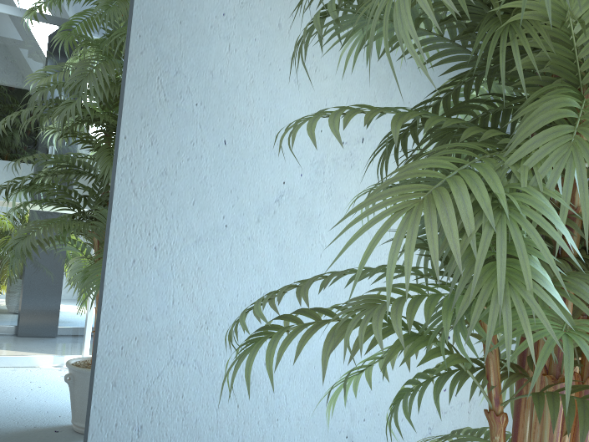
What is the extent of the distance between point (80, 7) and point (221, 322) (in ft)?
2.89

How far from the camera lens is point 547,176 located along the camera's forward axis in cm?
84

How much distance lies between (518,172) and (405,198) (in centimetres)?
15

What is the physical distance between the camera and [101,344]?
184cm

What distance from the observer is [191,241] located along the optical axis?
195cm

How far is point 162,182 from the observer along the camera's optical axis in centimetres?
191

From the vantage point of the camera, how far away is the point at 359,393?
2.26 m

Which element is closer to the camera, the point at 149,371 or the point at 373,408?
the point at 149,371

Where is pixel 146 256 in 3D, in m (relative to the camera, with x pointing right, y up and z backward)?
(-0.38, -0.09, -1.89)

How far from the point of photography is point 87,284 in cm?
183

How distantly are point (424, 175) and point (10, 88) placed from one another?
1229 millimetres

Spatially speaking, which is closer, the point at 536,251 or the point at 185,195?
the point at 536,251

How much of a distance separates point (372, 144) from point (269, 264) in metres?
0.50

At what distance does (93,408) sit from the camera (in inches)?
72.3

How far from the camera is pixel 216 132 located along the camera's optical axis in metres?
1.98

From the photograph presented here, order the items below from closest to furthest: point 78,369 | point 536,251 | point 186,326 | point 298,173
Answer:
point 536,251 → point 78,369 → point 186,326 → point 298,173

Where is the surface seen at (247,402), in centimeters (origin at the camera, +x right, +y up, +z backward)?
(-13, -50, -206)

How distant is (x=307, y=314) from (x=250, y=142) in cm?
100

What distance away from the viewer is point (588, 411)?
0.96 meters

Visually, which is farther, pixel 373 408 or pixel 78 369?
pixel 373 408

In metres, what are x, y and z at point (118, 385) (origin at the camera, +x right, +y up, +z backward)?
(-0.44, -0.41, -1.87)

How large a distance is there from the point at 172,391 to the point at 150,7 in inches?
39.0

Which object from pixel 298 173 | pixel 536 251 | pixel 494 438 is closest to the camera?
pixel 536 251
